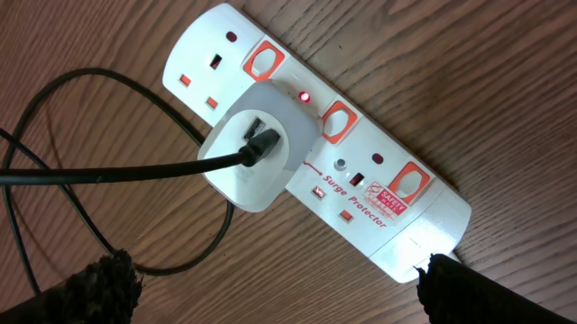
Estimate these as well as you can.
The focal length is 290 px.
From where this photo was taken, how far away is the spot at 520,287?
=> about 7.5 inches
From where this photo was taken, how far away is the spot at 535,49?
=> about 6.1 inches
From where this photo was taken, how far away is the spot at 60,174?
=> about 3.3 inches
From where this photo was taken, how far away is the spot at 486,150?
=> about 6.8 inches
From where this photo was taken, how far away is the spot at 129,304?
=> about 3.5 inches
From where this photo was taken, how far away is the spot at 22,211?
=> about 11.8 inches
